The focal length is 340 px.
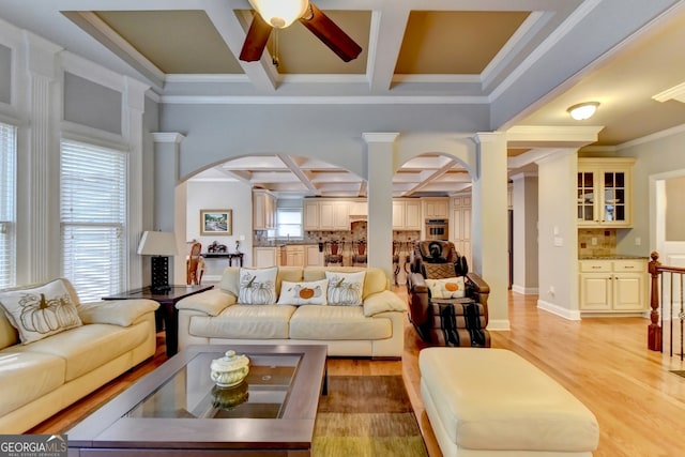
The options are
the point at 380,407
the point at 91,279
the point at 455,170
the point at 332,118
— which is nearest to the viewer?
the point at 380,407

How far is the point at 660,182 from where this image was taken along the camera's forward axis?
4883 mm

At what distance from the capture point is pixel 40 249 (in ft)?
9.99

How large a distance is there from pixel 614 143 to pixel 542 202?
1487 millimetres

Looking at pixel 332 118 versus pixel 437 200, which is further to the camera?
pixel 437 200

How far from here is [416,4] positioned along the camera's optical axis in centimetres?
241

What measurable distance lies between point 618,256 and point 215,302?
18.8ft

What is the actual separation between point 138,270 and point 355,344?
2653mm

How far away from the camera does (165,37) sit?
3.15 metres

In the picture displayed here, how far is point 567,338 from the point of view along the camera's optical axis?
3.94 m

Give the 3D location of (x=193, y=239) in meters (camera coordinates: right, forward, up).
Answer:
(-3.71, 8.40, -0.27)

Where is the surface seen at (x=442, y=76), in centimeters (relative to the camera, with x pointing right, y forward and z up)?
(116, 393, 177)

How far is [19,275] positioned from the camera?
2920 millimetres

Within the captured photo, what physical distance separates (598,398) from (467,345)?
111cm

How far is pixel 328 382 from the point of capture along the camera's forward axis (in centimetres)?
273

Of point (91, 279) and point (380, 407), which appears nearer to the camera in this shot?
point (380, 407)

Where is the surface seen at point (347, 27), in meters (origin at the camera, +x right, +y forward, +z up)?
(0.04, 2.92, 1.74)

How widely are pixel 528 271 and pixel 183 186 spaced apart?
6363 mm

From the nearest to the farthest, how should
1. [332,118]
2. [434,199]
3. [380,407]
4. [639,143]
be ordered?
1. [380,407]
2. [332,118]
3. [639,143]
4. [434,199]

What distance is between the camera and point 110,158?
370 cm

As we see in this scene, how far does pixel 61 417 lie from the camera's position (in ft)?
7.40

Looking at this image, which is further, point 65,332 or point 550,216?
point 550,216

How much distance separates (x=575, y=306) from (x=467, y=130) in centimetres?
298
